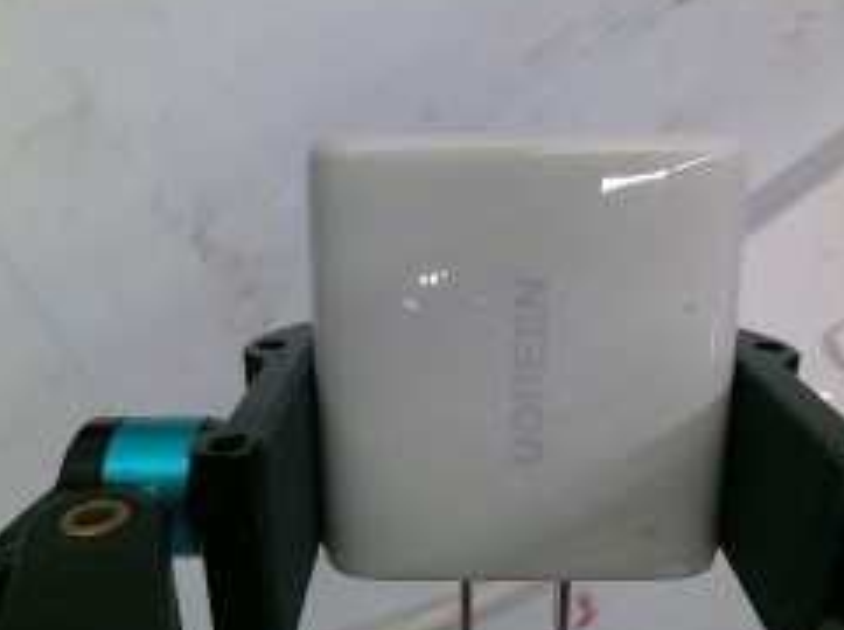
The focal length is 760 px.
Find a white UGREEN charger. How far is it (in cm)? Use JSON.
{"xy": [523, 260], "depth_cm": 8.5}
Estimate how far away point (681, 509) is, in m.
0.091
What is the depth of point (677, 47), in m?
0.263
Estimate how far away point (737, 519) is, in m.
0.091
